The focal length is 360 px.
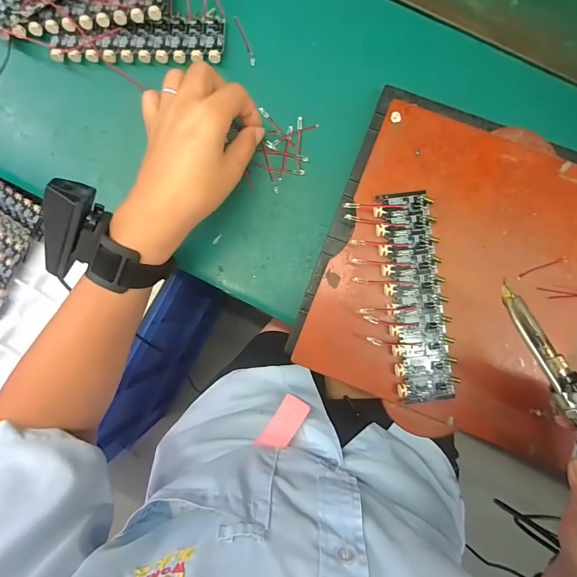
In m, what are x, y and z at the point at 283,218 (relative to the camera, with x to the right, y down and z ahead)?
(-0.005, -0.065, 0.334)

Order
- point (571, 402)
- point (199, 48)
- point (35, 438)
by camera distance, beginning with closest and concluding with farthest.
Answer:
1. point (571, 402)
2. point (35, 438)
3. point (199, 48)

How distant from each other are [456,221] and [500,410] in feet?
0.50

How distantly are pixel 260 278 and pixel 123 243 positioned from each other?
0.12 metres

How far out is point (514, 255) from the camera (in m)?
0.29

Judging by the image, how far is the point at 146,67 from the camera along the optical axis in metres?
0.33

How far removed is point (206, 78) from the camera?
10.94 inches

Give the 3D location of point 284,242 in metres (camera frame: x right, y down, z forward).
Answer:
(-0.004, -0.042, 0.335)

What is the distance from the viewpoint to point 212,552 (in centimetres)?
21.5

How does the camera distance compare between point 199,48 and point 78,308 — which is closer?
point 78,308

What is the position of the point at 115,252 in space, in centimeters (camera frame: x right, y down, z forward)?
(-11.9, -2.5, 24.9)

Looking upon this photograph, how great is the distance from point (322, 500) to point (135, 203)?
0.846 feet

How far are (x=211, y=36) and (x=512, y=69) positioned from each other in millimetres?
270

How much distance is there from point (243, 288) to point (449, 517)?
1.128 ft

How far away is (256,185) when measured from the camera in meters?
0.33

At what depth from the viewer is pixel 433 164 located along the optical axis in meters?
0.29

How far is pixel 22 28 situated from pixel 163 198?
0.23m

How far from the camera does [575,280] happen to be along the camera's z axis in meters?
0.29

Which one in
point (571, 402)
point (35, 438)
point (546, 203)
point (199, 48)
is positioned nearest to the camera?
point (571, 402)

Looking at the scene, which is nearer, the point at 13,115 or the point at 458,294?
the point at 458,294

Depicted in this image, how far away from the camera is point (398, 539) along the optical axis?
26.2 cm

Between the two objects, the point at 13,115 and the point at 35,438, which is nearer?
the point at 35,438

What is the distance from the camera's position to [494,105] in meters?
0.33
